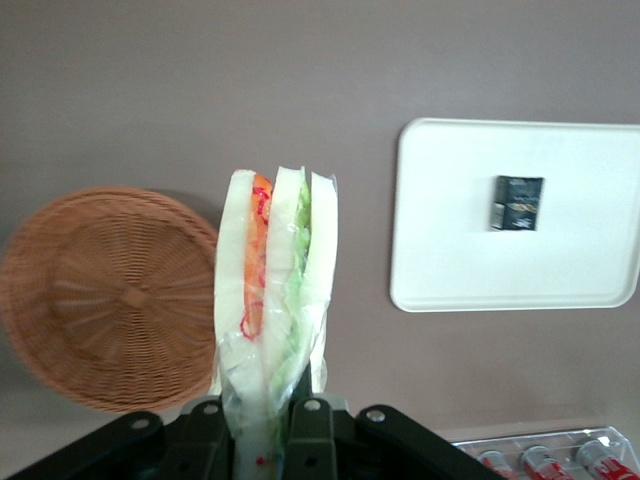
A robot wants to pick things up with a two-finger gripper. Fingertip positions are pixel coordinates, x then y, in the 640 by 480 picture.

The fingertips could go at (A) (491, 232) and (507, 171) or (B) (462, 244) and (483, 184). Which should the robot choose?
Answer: A

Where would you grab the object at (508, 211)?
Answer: [[520, 233], [527, 171]]

